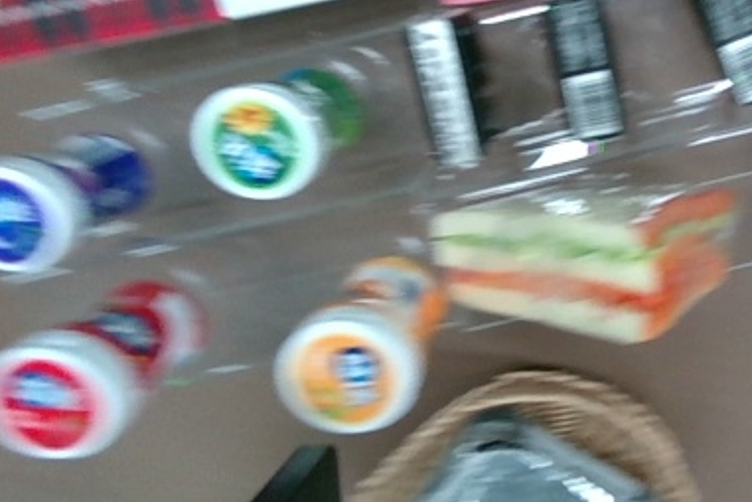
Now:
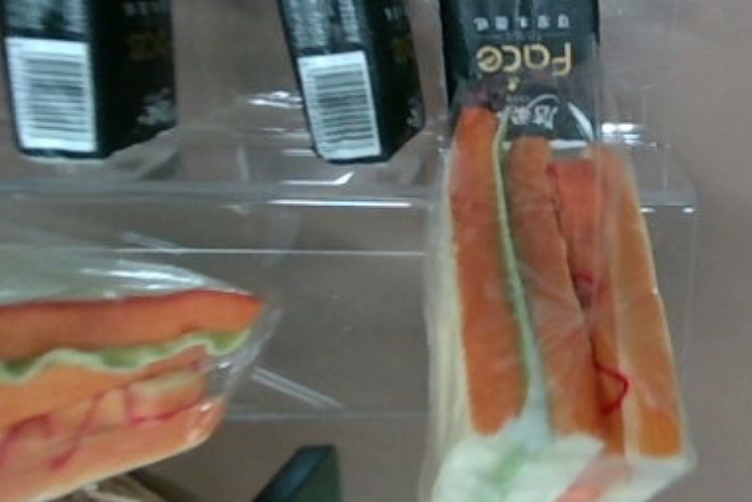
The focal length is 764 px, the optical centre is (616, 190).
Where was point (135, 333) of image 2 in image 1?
[703, 212]
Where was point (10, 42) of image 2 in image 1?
[566, 80]
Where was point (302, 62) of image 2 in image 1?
[722, 49]
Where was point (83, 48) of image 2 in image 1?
[606, 73]
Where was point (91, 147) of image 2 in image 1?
[614, 130]
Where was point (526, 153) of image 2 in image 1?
out of view
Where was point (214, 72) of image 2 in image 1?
hidden
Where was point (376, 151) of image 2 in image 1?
out of view
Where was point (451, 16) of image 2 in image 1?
out of view
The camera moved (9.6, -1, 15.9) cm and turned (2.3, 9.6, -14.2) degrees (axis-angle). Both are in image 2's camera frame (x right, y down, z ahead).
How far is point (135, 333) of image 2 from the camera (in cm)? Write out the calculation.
Same point in image 1: (703, 212)
Lens distortion: small
With the camera's turn undone = (703, 212) rotated by (-2.3, -9.6, 14.2) degrees = (564, 247)
Disparity in x = 564 − 135 = 429 px
Pixels from centre = 564 − 616 = -52 px
Depth = (focal length × move right − pixels from centre × move ahead) / disparity = (764 × 9.6 − (-52) × 15.9) / 429 = (7334.4 − (-826.8)) / 429 = 8161.2 / 429 = 19.0 cm
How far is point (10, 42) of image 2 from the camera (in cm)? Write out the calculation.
Same point in image 1: (566, 80)
Lens distortion: too large to triangulate
Depth by eye ≈ 21.2 cm
